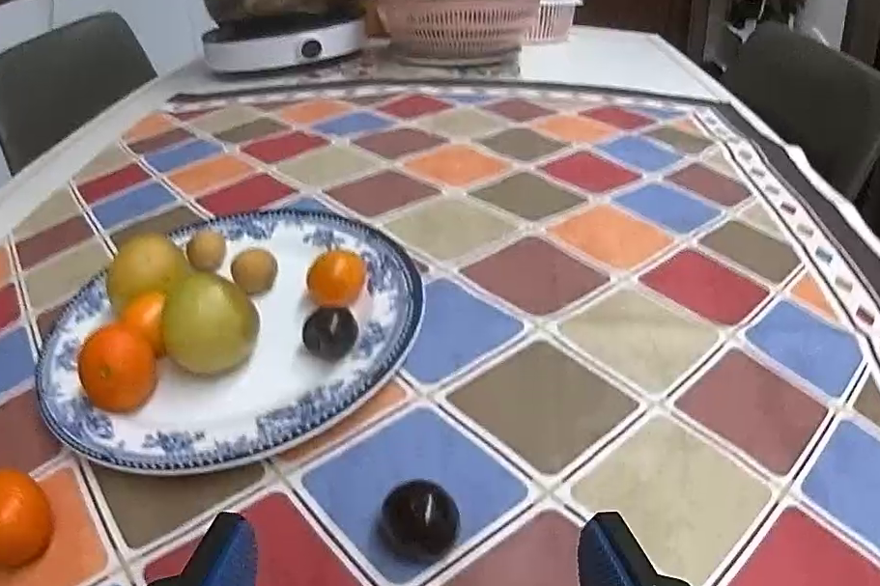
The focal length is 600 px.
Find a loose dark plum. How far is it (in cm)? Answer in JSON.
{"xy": [419, 519], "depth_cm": 19.9}
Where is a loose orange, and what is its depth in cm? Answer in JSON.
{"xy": [11, 515], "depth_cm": 19.1}
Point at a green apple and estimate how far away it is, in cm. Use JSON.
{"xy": [209, 324], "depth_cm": 26.0}
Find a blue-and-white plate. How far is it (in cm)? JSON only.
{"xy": [381, 344], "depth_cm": 28.3}
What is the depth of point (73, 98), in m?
0.794
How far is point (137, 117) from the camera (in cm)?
65.9
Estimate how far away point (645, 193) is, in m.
0.428
